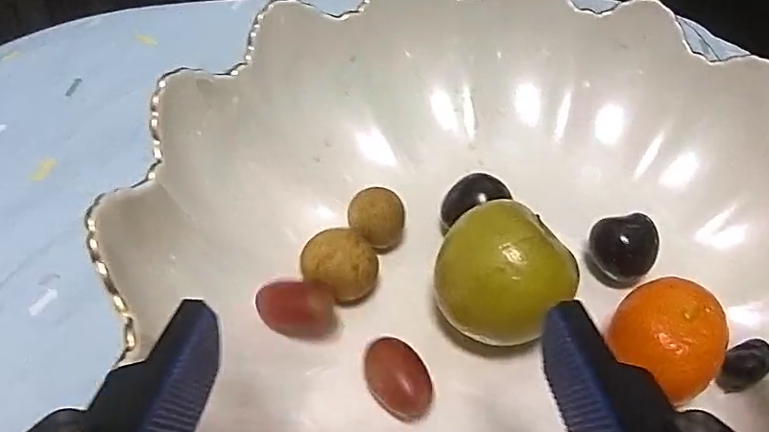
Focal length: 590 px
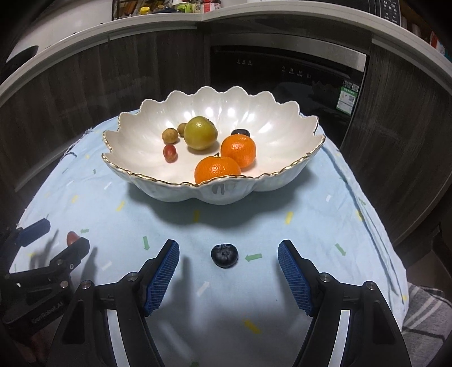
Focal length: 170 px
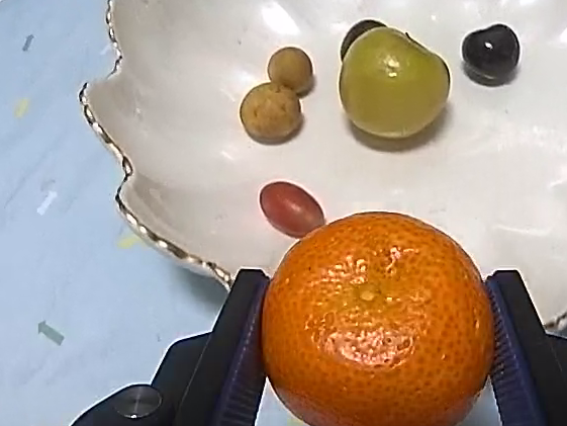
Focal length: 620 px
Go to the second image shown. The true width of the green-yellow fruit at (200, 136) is 4 cm.
